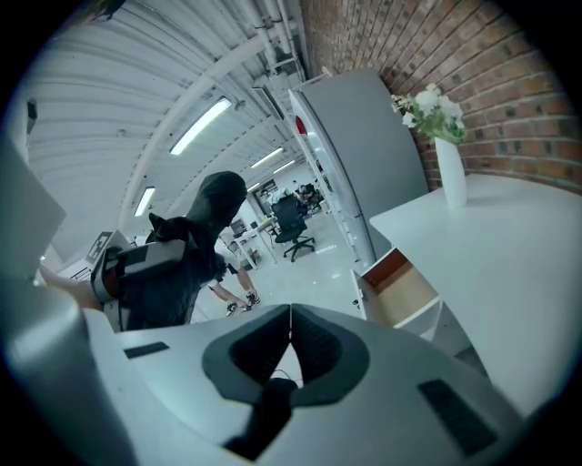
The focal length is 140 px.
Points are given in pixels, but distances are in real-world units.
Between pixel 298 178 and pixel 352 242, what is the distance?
354.7cm

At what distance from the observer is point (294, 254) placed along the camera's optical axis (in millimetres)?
2356

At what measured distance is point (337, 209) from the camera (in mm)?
1310

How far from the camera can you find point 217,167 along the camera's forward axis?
3.522 m

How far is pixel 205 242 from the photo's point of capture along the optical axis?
0.499 feet

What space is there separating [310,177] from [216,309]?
14.221 feet

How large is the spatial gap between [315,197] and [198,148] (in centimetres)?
344.8

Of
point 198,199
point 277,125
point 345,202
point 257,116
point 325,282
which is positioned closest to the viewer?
point 198,199

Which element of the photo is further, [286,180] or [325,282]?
[286,180]

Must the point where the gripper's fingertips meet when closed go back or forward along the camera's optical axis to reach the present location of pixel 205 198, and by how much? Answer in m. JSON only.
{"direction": "forward", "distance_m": 0.071}

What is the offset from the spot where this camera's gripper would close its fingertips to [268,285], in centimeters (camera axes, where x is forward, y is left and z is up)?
(187.9, 35.0, -72.3)

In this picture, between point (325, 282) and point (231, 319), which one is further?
point (325, 282)

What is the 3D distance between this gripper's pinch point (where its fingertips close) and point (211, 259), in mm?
105

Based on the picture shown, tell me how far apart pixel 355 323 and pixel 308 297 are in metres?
1.444

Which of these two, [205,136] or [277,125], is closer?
[205,136]

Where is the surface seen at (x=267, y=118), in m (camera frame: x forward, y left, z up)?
(2.650, 0.578, 2.712)

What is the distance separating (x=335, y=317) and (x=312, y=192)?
4433mm

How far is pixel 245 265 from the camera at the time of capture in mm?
2888

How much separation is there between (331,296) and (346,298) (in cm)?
16.4

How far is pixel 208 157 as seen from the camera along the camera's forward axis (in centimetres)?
293.7

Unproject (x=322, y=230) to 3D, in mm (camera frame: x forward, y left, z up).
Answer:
(2865, -636, 68)

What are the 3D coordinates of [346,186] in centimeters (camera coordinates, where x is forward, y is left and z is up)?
(72.6, -30.4, 27.1)

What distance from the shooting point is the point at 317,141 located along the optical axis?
71.3cm

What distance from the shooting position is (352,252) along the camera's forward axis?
1.491 m

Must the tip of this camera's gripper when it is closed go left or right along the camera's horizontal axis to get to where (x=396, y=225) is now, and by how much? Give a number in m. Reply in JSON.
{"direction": "right", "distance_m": 0.335}

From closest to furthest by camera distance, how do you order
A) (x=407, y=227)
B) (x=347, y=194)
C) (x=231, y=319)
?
(x=231, y=319) → (x=407, y=227) → (x=347, y=194)

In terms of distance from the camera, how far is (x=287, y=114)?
1.085 meters
